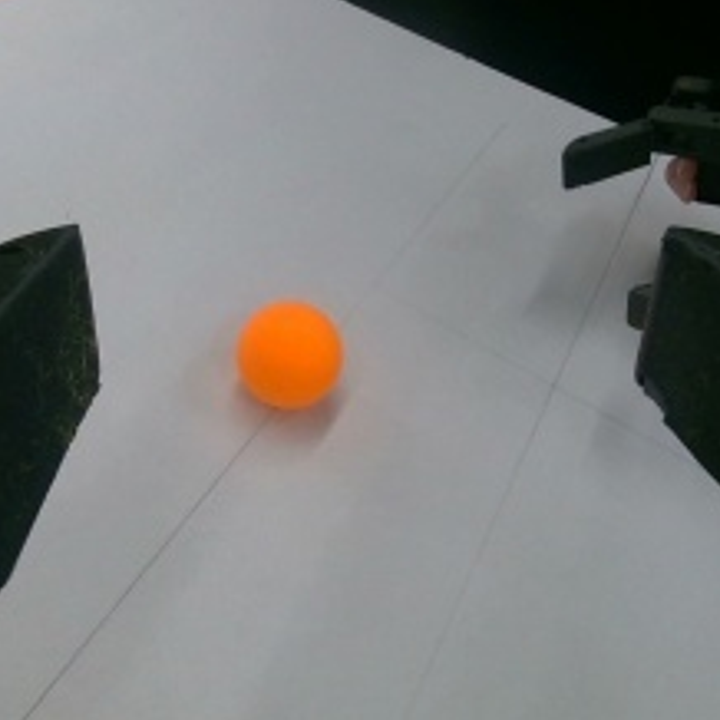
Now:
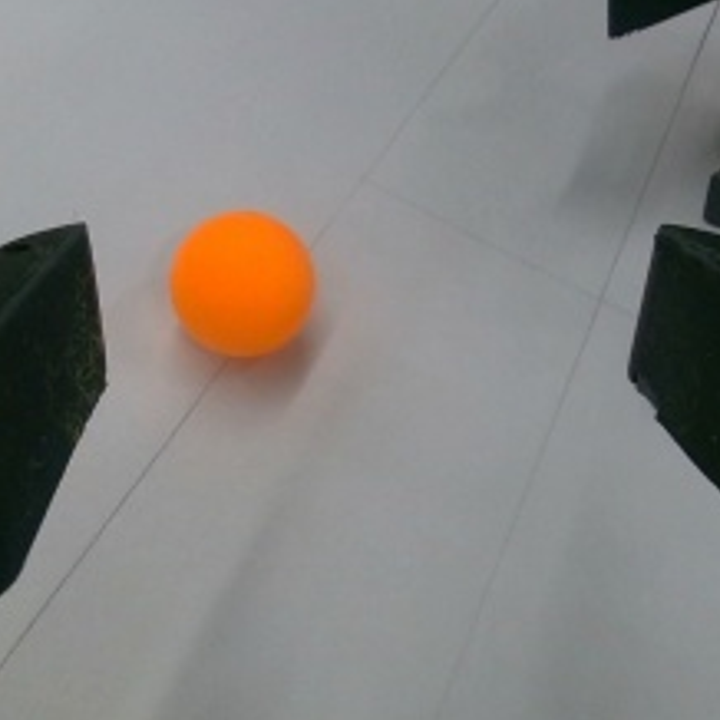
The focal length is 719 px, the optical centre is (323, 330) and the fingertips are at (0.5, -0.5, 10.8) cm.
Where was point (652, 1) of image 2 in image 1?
[598, 165]
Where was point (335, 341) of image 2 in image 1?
[353, 402]
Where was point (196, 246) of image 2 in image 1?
[259, 321]
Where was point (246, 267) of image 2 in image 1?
[298, 339]
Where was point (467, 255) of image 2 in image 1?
[453, 346]
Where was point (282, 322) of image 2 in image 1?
[320, 381]
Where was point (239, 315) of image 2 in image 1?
[290, 374]
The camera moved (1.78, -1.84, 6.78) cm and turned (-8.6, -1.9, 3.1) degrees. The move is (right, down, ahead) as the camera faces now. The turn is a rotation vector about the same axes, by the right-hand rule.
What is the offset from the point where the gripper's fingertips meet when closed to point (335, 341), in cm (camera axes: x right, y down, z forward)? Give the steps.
In image 1: (353, 402)
Lens distortion: small
With the camera's turn undone = (353, 402) rotated by (8.6, 1.9, -3.1) degrees = (378, 292)
Parallax in y = 292 - 341 = -49 px
Pixels from centre = 292 - 330 = -38 px
Depth = (focal length × move down - pixels from centre × move ahead) / parallax = (719 × (-1.84) - (-38) × 6.78) / (-49) = (-1322.96 - (-257.64)) / (-49) = -1065.32 / (-49) = 21.7 cm
Right of the camera = (x - centre x) × depth / focal length = (335 - 323) × 21.7 / 719 = 0.4 cm
Down from the camera = (y - centre y) × depth / focal length = (341 - 330) × 21.7 / 719 = 0.3 cm
Offset = (right, down, depth) - fingertips = (0.4, 0.3, 21.7) - (0.5, -0.5, 10.8) = (-0.1, 0.8, 10.9) cm
If I closed now, would that point be between the fingertips? no
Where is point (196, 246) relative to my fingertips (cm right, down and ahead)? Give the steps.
In image 1: (259, 321)
Lens distortion: small
With the camera's turn undone = (259, 321) rotated by (8.6, 1.9, -3.1) degrees = (279, 215)
Parallax in x = 279 - 196 = 83 px
Pixels from centre = 279 - 323 = -44 px
Depth = (focal length × move right - pixels from centre × move ahead) / parallax = (719 × 1.78 - (-44) × 6.78) / 83 = (1279.82 - (-298.32)) / 83 = 1578.14 / 83 = 19.0 cm
Right of the camera = (x - centre x) × depth / focal length = (196 - 323) × 19.0 / 719 = -3.4 cm
Down from the camera = (y - centre y) × depth / focal length = (246 - 330) × 19.0 / 719 = -2.2 cm
Offset = (right, down, depth) - fingertips = (-3.4, -2.2, 19.0) - (0.5, -0.5, 10.8) = (-3.9, -1.7, 8.2) cm
If I closed now, would that point be between the fingertips? no
